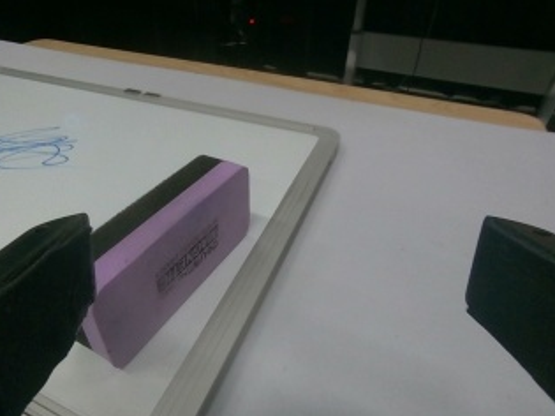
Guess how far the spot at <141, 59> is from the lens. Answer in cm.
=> Approx. 58.5 centimeters.
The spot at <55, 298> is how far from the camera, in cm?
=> Approx. 6.7 centimeters.
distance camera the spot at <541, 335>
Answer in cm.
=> Approx. 7.5 centimeters.
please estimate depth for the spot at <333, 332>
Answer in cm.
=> Approx. 19.6 centimeters.
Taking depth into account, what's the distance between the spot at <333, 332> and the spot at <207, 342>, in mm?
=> Approx. 64 millimeters.
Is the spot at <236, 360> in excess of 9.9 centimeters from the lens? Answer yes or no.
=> Yes.
